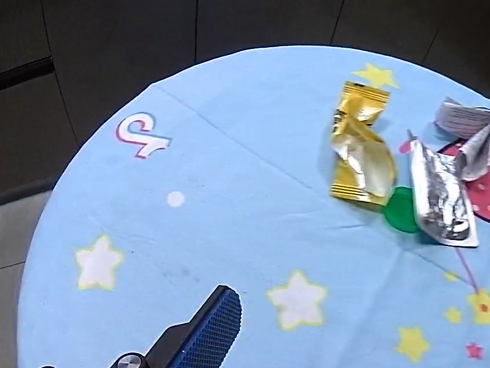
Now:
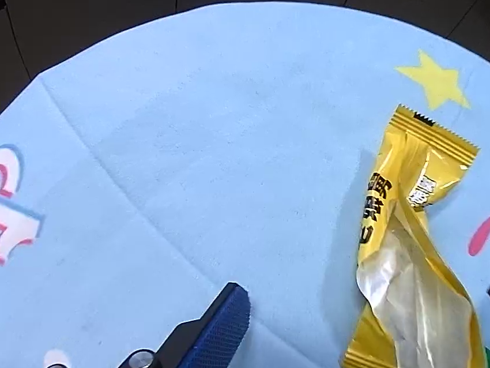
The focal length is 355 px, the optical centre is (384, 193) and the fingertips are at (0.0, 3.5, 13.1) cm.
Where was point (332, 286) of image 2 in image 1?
[322, 161]
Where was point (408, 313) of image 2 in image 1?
[362, 165]
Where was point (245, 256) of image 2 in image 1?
[277, 150]
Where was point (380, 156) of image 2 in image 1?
[339, 102]
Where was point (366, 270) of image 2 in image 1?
[335, 142]
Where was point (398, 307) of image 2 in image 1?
[356, 162]
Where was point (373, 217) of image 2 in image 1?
[338, 123]
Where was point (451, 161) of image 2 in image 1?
[376, 102]
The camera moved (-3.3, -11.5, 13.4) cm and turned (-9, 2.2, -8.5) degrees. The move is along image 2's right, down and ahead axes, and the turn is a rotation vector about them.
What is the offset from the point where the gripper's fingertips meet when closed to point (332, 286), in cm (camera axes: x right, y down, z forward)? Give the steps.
In image 1: (322, 161)
Lens distortion: small
With the camera's turn undone = (322, 161) rotated by (9, -2.2, 8.5) degrees = (316, 93)
Shift in y = 93 - 286 = -193 px
Pixels from centre = 93 - 193 = -100 px
Depth = (focal length · move down - pixels from centre · move ahead) / shift = (355 · (-11.5) - (-100) · 13.4) / (-193) = (-4082.5 - (-1340)) / (-193) = -2742.5 / (-193) = 14.2 cm
Right of the camera ≈ -2.2 cm
Down from the camera ≈ 3.9 cm
Offset = (right, down, depth) - fingertips = (-2.2, 3.9, 14.2) - (0.0, 3.5, 13.1) = (-2.2, 0.4, 1.1) cm
Is that point where the fingertips would close? maybe
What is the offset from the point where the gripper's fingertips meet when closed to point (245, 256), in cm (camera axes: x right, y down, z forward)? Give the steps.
In image 1: (277, 150)
Lens distortion: noticeable, but triangulation still works here
With the camera's turn undone = (277, 150) rotated by (9, -2.2, 8.5) degrees = (270, 74)
Shift in y = 74 - 256 = -182 px
Pixels from centre = 74 - 193 = -119 px
Depth = (focal length · move down - pixels from centre · move ahead) / shift = (355 · (-11.5) - (-119) · 13.4) / (-182) = (-4082.5 - (-1594.6)) / (-182) = -2487.9 / (-182) = 13.7 cm
Right of the camera ≈ -5.7 cm
Down from the camera ≈ 2.6 cm
Offset = (right, down, depth) - fingertips = (-5.7, 2.6, 13.7) - (0.0, 3.5, 13.1) = (-5.7, -0.9, 0.6) cm
Is that point where the fingertips would close? no
